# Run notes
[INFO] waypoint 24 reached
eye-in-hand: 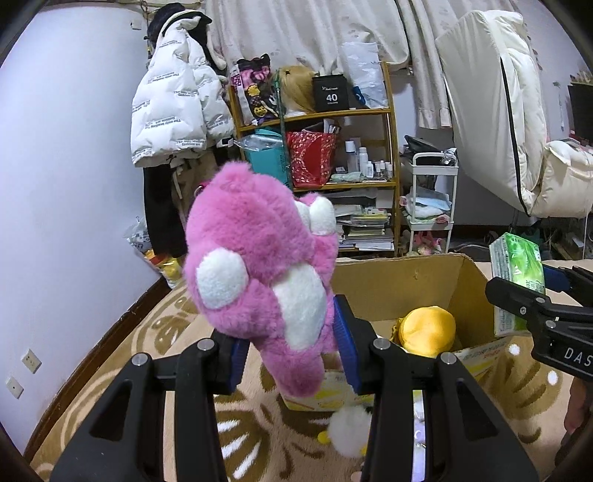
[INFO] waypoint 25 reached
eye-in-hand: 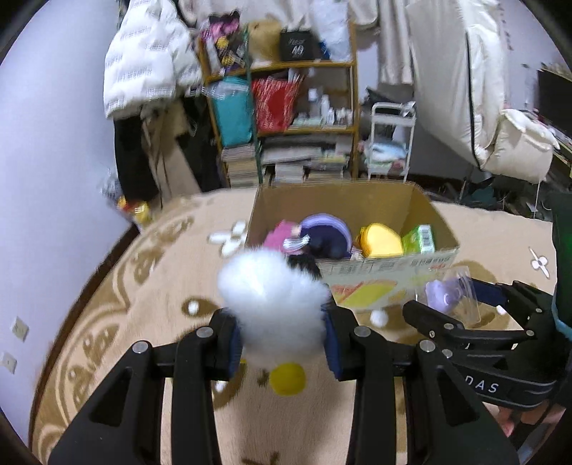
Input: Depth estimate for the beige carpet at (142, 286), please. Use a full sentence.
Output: Measured from the camera, the beige carpet at (142, 286) is 315 millimetres away.
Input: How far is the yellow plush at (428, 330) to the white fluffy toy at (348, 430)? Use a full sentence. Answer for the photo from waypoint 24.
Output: In the real scene, the yellow plush at (428, 330) and the white fluffy toy at (348, 430) are separated by 150 millimetres, point to point.
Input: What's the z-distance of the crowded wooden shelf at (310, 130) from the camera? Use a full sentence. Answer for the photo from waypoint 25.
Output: The distance from the camera to the crowded wooden shelf at (310, 130) is 941 millimetres.
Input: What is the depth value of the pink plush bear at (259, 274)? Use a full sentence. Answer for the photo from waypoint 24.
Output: The range from the camera to the pink plush bear at (259, 274) is 76 millimetres.
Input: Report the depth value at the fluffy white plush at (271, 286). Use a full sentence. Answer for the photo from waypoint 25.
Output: Looking through the camera, the fluffy white plush at (271, 286) is about 86 millimetres away.
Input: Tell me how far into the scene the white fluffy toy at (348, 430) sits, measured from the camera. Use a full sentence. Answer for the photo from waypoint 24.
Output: The white fluffy toy at (348, 430) is at a depth of 153 millimetres.
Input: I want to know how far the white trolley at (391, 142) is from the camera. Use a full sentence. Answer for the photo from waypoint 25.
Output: From where the picture was taken, the white trolley at (391, 142) is about 904 millimetres away.
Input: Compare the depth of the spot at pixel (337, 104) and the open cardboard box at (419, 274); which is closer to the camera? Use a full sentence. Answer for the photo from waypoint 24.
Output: For the spot at pixel (337, 104) versus the open cardboard box at (419, 274), closer to the camera is the open cardboard box at (419, 274).
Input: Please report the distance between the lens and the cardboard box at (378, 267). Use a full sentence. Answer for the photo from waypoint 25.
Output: From where the picture was taken, the cardboard box at (378, 267) is about 200 millimetres away.
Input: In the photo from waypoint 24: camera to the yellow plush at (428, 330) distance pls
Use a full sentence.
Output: Relative to the camera, the yellow plush at (428, 330) sits at a depth of 227 millimetres.
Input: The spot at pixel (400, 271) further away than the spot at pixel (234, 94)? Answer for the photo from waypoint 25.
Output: no
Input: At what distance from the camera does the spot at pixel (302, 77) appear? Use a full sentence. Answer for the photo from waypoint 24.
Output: Relative to the camera, the spot at pixel (302, 77) sits at a depth of 805 millimetres.
